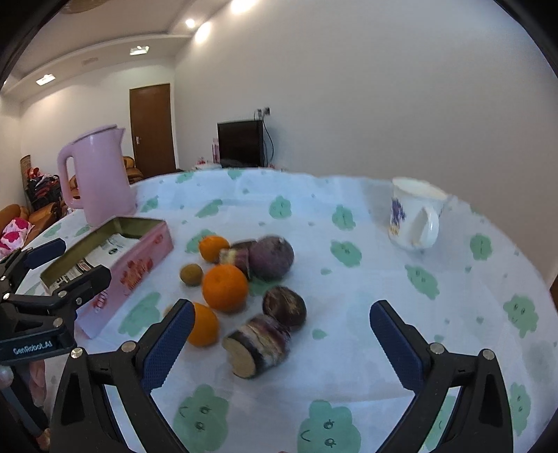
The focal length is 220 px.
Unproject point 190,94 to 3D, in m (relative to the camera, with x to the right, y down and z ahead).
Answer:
(-1.482, -2.349, 2.634)

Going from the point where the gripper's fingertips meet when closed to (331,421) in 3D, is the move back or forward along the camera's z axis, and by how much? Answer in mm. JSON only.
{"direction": "back", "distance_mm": 20}

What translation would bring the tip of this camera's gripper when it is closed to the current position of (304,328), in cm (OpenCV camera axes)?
(1.9, 4.5, 5.8)

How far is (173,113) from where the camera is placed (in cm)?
333.7

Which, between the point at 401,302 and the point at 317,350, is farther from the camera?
the point at 401,302

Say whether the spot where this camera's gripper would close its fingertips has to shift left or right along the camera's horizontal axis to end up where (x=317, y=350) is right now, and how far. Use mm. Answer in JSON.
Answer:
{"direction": "right", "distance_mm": 29}

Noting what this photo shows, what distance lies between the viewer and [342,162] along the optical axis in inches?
53.87

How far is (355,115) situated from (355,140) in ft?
0.566

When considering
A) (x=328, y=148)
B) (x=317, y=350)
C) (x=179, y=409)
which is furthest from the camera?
(x=328, y=148)

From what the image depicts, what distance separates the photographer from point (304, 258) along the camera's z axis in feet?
0.932

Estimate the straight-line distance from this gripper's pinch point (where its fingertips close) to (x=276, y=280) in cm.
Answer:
11.7

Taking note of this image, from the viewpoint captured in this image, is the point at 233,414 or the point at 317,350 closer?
the point at 233,414

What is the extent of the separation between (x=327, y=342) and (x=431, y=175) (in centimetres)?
121.0

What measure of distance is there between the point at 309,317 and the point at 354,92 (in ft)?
4.659

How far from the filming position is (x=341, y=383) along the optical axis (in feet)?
0.449

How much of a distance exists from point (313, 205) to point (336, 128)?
3.832 ft

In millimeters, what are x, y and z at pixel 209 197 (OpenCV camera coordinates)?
(-158, -92, 443)

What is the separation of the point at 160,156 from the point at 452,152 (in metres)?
4.565

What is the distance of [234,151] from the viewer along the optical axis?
2.007m

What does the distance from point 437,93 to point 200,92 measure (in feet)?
9.604

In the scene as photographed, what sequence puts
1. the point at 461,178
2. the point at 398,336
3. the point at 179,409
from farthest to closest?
the point at 461,178
the point at 179,409
the point at 398,336

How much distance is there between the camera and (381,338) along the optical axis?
0.291 ft

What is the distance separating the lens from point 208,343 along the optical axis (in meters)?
0.161

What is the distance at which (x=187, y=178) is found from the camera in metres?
0.467

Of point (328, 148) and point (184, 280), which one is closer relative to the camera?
point (184, 280)

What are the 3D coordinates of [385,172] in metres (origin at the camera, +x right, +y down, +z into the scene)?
(0.640, -0.418, 1.170)

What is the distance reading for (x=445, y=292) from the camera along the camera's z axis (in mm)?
214
